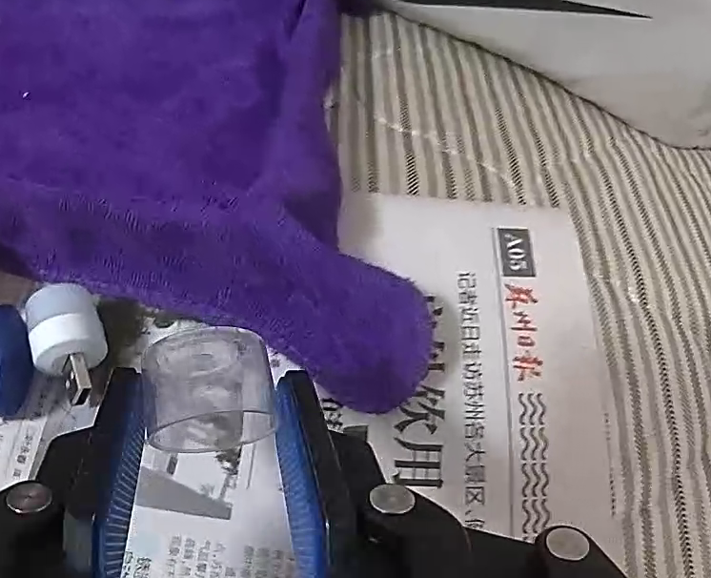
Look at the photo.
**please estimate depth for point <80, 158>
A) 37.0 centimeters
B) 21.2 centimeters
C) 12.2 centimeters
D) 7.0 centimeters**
B

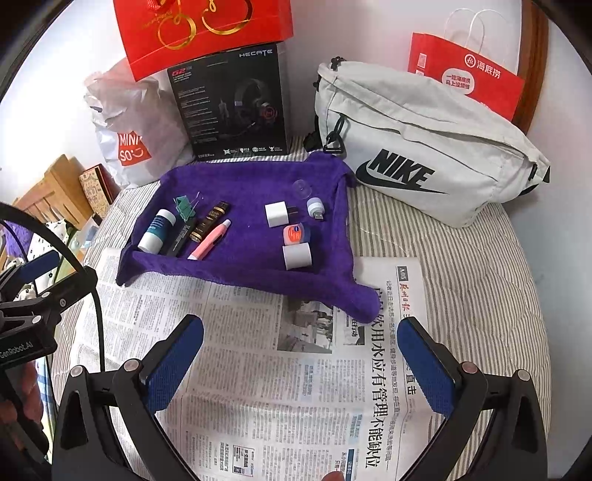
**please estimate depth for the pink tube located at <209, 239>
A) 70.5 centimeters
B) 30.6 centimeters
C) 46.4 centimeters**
B

